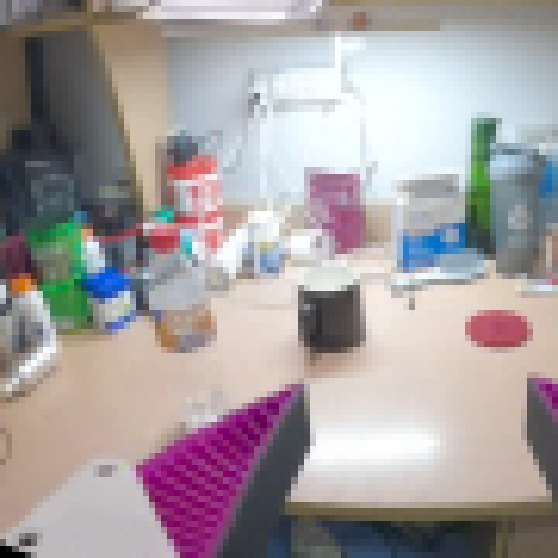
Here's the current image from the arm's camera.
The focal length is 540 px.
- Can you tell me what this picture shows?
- A blurry view of a cluttered light wooden desk with a dark mug in the middle, bottles and containers along the back, and a gripper with ridged magenta pads in the foreground.
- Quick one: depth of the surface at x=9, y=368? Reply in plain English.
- 75.9 cm.
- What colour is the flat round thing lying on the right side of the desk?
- Red
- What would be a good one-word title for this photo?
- Clutter
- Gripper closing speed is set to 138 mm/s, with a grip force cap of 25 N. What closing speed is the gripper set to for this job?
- 138 mm/s
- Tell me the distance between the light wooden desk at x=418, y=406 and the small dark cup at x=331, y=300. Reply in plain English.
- The distance is about 18.4 cm.
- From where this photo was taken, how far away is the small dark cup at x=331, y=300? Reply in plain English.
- Depth: 72.8 cm.
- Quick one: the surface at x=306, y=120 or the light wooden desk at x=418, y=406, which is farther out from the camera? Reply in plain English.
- Farther: the surface at x=306, y=120
